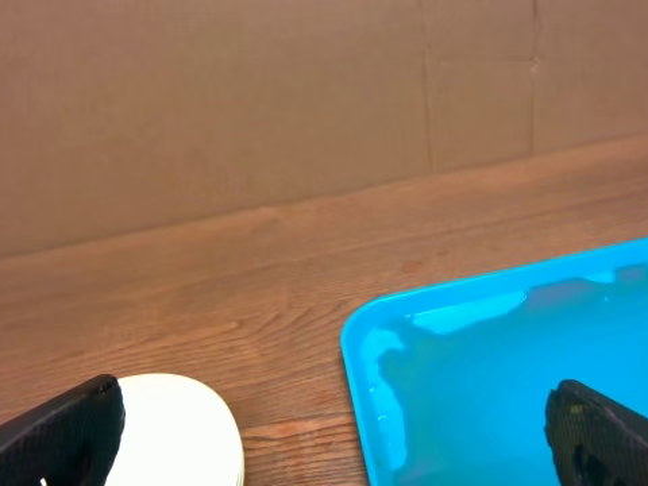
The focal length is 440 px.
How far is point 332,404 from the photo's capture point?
0.989 feet

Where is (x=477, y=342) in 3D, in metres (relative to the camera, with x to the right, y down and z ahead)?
(0.114, 0.074, 0.321)

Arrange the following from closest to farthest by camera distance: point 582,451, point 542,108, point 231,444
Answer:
point 582,451 → point 231,444 → point 542,108

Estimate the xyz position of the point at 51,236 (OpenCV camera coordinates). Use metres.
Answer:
(-0.384, -0.009, 0.627)

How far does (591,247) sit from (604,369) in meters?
0.153

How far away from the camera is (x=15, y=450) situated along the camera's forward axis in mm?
66

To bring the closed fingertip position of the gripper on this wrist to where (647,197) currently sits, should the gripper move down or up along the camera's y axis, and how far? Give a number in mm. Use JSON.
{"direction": "up", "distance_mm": 82}

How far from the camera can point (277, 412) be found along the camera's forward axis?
1.000ft

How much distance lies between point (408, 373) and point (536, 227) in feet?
0.761

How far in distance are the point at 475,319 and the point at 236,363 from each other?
194mm

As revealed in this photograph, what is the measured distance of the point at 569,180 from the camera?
1.693ft

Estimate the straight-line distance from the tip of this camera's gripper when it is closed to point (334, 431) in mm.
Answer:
208

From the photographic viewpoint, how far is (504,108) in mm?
584

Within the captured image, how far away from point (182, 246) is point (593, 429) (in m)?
0.528

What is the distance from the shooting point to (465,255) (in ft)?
1.385

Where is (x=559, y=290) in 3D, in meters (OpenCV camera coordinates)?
(0.194, 0.039, 0.353)

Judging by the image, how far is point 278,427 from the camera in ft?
0.963

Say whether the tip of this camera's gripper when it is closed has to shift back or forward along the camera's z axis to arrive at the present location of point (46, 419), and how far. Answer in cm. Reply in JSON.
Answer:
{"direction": "back", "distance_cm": 2.2}

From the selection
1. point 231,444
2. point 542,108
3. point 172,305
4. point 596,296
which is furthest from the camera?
point 542,108

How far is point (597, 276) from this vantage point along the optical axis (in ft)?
1.177

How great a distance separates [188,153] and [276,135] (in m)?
0.118

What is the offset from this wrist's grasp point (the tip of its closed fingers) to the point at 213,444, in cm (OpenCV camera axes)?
(-6.9, 8.9, 17.3)

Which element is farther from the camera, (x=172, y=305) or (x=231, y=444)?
(x=172, y=305)

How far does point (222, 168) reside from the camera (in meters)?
0.598

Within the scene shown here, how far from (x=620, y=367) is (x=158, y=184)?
55.3cm

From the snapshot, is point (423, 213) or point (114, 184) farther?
point (114, 184)

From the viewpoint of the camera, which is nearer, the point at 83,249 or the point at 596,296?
the point at 596,296
